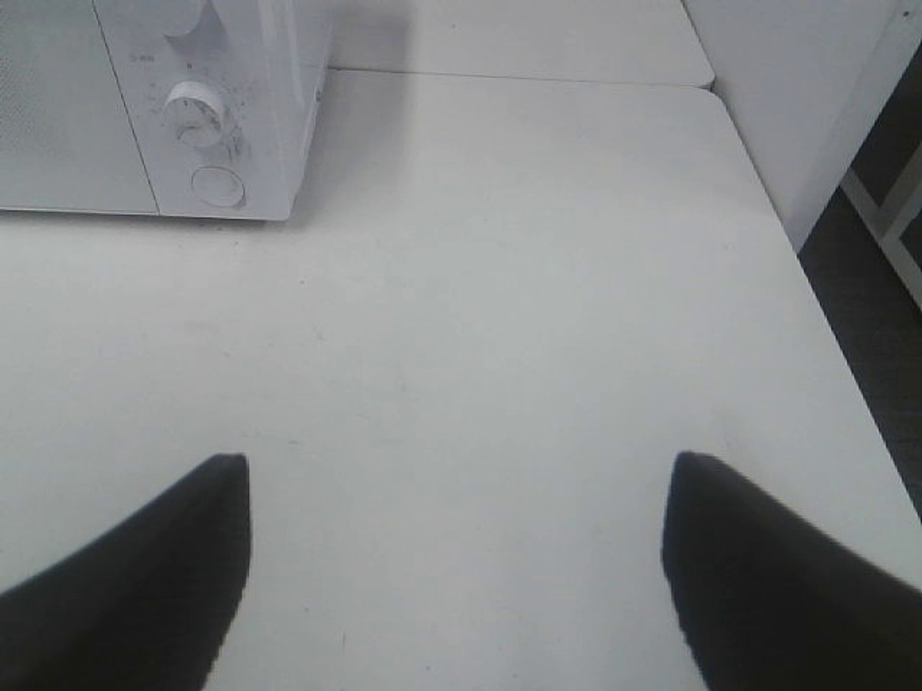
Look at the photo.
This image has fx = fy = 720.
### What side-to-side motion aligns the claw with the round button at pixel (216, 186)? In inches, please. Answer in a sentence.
Seen from the wrist camera, the round button at pixel (216, 186) is offset from the fingertips by 6.3 in to the left.

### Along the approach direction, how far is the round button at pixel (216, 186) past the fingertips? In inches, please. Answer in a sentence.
The round button at pixel (216, 186) lies ahead of the gripper tips, along the gripper axis, by 15.9 in.

